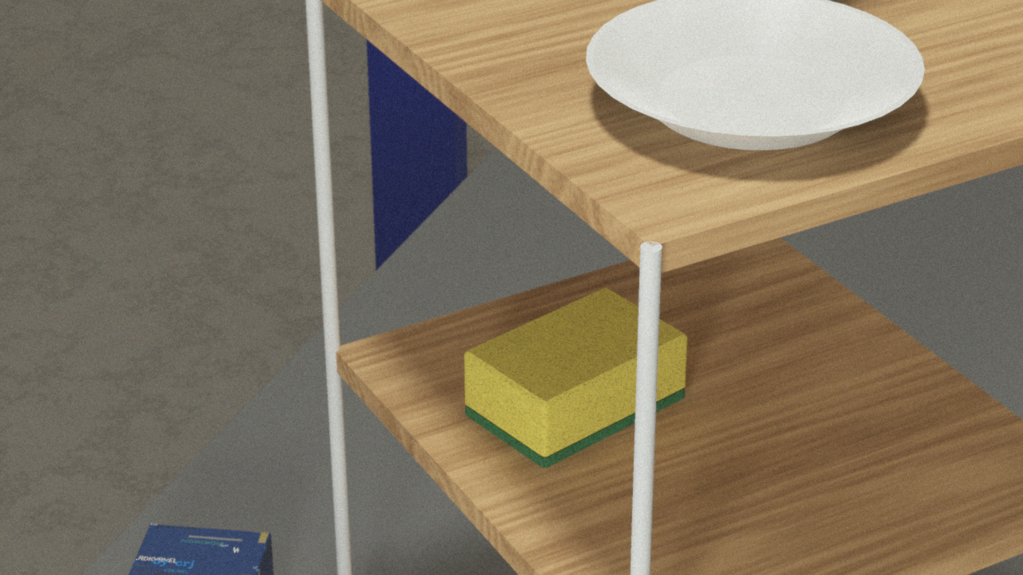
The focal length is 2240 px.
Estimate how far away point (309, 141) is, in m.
3.957
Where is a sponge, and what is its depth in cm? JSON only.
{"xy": [568, 377], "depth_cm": 112.3}
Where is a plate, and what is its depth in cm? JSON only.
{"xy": [755, 69], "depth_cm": 99.8}
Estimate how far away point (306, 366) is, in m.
1.635
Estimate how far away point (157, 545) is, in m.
1.340
